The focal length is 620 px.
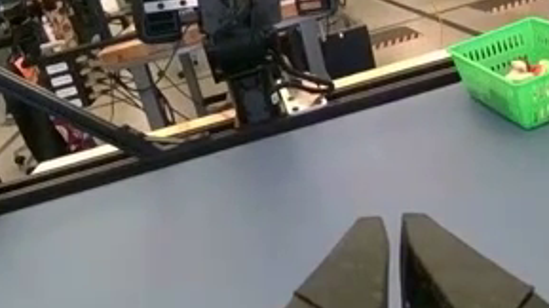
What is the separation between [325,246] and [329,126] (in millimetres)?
281

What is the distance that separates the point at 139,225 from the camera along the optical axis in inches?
23.56

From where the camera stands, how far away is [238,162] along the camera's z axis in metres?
0.69

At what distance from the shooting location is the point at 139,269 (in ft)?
1.68

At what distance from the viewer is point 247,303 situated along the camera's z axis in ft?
1.39

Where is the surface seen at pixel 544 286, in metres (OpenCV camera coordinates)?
(0.159, 0.078, 0.354)

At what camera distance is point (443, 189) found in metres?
0.50

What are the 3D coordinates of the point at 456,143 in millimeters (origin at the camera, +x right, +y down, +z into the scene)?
(175, -10, 579)

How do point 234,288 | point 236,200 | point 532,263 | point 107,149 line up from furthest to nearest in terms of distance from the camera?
point 107,149
point 236,200
point 234,288
point 532,263

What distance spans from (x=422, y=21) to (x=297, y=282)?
10.352 ft

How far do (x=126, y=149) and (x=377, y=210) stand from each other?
0.37 m

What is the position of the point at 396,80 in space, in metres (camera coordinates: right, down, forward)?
(0.158, -0.095, 0.788)

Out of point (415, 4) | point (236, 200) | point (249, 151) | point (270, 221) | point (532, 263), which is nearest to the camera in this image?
point (532, 263)

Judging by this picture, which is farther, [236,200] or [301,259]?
[236,200]

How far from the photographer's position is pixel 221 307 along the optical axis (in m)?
0.43

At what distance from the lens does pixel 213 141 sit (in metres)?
0.74

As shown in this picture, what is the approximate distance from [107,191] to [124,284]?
237 mm

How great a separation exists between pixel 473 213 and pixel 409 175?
0.10 metres

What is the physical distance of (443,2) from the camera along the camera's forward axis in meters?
3.69

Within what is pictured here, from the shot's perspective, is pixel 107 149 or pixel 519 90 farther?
pixel 107 149

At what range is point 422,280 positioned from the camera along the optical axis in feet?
0.28

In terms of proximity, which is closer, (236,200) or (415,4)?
(236,200)

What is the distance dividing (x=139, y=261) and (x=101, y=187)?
0.23m
